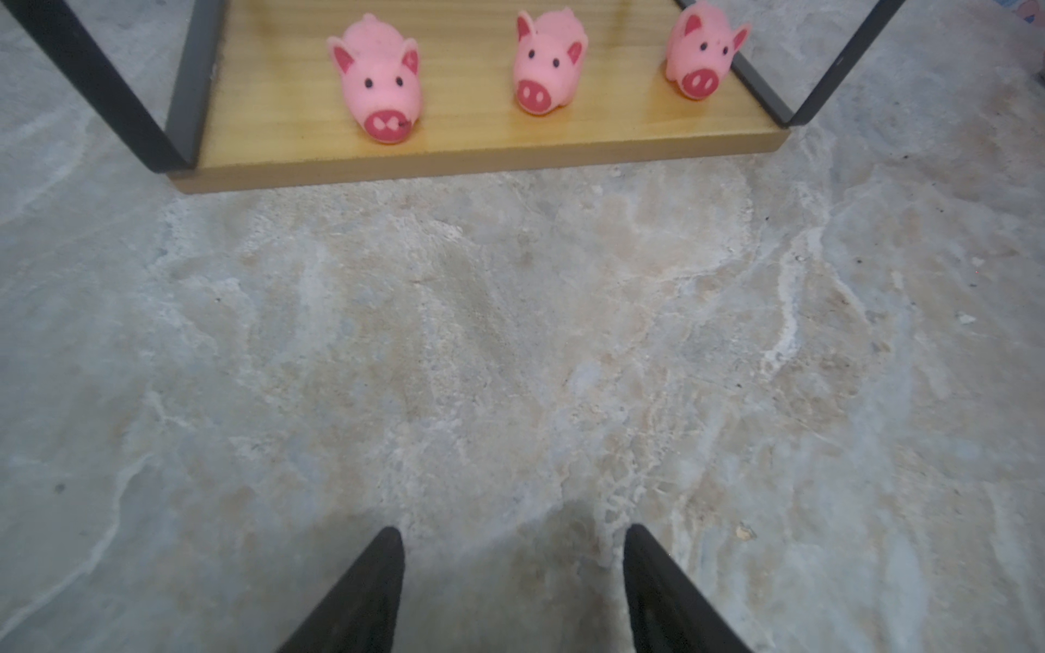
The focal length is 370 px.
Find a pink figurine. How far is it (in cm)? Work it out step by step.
Location: (375, 60)
Edge pixels: (343, 90), (418, 66)
Size in the image = √((418 - 343)² + (90 - 66)²) = 79 px
True size ≈ 3.0 cm
Distance from the camera = focal length × true size / size in the image = 370 × 3.0 / 79 = 14.1 cm
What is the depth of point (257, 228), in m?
0.144
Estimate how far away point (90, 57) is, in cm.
9.9
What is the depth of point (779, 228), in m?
0.177
